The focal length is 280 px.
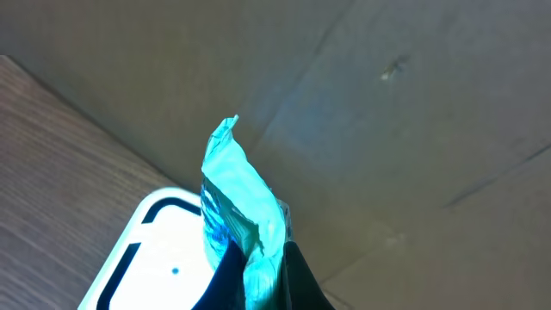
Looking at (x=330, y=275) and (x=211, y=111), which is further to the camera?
(x=330, y=275)

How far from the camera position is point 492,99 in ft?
0.511

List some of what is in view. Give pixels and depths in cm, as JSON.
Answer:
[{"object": "cardboard wall", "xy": [387, 103], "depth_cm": 18.0}, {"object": "white barcode scanner", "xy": [150, 258], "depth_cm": 17.3}, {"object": "crinkled teal packet", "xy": [240, 194], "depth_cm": 9.3}]

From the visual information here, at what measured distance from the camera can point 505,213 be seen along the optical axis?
187 millimetres

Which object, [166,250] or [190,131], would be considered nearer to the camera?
[166,250]

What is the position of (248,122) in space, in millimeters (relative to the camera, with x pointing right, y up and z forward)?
(-21, 26, 235)

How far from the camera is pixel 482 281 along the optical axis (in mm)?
222

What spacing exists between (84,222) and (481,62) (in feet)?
1.012

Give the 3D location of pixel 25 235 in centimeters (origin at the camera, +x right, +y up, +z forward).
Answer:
(-19.2, -6.3, 21.4)

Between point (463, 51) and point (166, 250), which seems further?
point (166, 250)

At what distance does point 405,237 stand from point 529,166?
9.9 centimetres

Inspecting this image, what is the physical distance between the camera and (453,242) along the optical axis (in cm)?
21.4

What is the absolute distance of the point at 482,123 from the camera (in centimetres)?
16.4

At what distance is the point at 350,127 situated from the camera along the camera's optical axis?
200 millimetres

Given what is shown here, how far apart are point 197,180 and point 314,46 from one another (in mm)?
188

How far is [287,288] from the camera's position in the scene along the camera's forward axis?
0.063 m

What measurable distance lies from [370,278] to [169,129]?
0.249 metres

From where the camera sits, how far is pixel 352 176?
22.1 centimetres
